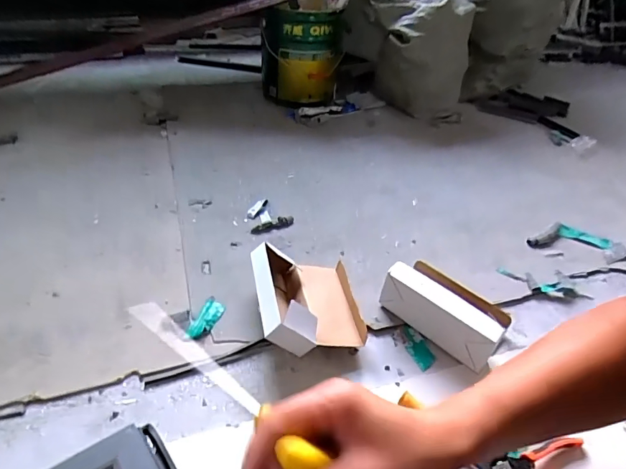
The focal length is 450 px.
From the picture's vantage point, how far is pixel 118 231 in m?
1.035

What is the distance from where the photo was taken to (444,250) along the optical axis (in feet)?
3.545

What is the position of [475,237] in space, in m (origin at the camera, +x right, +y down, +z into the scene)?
(0.414, 0.006, 1.135)

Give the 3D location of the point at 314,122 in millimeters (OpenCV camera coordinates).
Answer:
(6, -388, 1540)

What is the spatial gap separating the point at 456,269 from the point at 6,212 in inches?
41.75

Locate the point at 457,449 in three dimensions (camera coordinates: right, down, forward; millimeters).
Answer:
(86, 129, 265)

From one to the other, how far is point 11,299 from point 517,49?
1.729m

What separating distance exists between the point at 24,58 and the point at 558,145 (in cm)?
199.5

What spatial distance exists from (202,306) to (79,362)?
0.227 metres

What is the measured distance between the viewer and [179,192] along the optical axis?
3.754 feet

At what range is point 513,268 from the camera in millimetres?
1016

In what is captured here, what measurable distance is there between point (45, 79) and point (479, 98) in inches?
61.09

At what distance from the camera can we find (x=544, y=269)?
40.13 inches

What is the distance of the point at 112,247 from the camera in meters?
0.996

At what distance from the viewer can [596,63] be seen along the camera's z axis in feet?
7.066

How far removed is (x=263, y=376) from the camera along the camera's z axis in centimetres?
77.6

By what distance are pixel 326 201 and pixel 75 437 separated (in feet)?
2.450

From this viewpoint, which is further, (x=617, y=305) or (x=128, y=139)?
(x=128, y=139)

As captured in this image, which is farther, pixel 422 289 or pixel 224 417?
pixel 422 289

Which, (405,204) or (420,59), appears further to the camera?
(420,59)

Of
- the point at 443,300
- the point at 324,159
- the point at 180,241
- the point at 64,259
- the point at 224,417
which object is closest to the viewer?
the point at 224,417

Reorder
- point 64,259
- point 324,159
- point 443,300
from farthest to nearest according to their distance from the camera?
point 324,159 > point 64,259 > point 443,300

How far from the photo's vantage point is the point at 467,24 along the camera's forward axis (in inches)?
56.79
